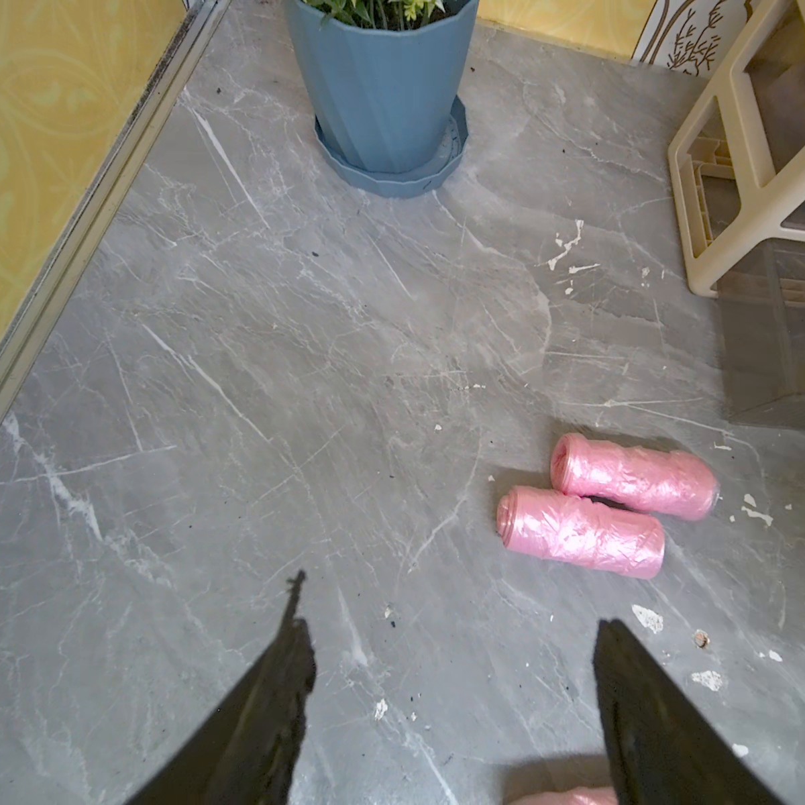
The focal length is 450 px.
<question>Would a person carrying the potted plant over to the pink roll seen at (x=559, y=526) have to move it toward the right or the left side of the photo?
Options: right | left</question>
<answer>right</answer>
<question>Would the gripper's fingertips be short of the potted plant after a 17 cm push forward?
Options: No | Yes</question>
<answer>Yes</answer>
